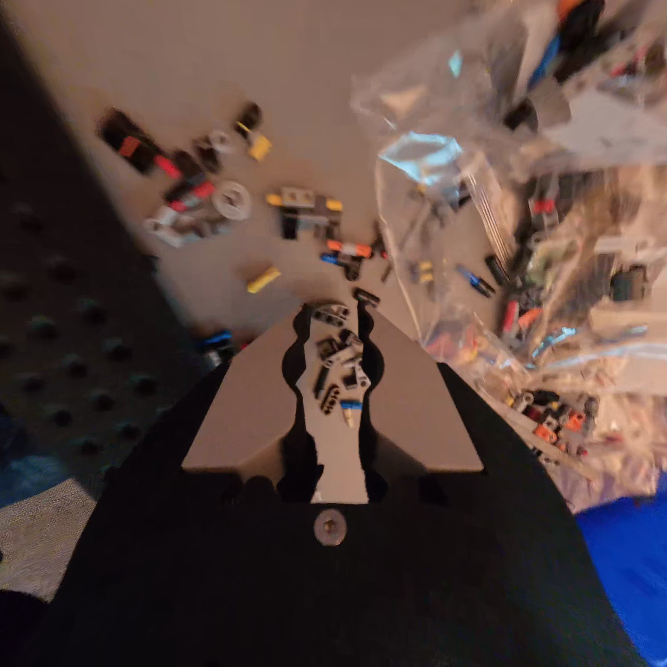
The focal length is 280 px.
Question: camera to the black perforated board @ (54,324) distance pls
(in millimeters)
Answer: Roughly 132 mm.

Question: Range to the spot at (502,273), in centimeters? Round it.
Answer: The camera is 19 cm from the spot at (502,273).

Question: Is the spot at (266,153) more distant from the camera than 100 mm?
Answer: Yep

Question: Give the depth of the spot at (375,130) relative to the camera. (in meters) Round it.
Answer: The depth is 0.16 m.

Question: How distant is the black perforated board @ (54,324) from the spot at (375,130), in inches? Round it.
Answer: Straight line: 8 in.

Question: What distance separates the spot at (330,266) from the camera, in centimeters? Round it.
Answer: Close to 17 cm.

